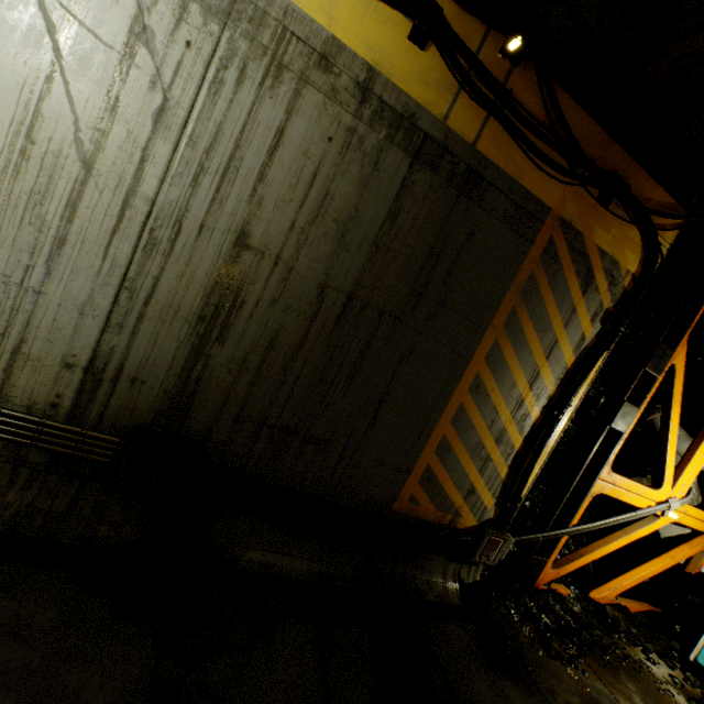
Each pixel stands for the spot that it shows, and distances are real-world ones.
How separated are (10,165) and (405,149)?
350 cm

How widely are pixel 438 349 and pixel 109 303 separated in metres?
3.57

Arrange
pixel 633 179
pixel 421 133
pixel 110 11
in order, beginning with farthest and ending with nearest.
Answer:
pixel 633 179 > pixel 421 133 > pixel 110 11

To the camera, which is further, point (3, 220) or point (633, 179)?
point (633, 179)

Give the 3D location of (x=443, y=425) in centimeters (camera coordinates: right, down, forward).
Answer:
(124, 99, 474)

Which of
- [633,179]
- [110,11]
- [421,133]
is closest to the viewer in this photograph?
[110,11]

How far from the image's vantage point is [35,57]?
2.75m

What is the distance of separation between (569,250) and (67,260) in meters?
5.58

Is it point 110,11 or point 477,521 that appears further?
point 477,521

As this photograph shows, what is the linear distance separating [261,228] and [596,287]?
14.8 feet

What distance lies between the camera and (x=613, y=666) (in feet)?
18.0

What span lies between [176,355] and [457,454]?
3.80m

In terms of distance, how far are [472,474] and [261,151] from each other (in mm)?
4852

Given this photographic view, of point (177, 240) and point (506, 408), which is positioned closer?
point (177, 240)

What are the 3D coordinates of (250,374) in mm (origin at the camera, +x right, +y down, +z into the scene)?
(-1111, 246, 3844)

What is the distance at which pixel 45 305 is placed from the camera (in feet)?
10.4

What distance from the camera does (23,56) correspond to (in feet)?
8.95

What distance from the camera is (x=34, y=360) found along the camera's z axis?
3256 mm

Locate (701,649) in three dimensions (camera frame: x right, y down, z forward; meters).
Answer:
(6.34, 5.41, 6.39)

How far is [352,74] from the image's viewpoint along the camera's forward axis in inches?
133

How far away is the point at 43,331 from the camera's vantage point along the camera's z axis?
322 centimetres

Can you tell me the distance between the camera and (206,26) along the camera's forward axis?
2.99m

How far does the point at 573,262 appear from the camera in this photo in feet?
15.3
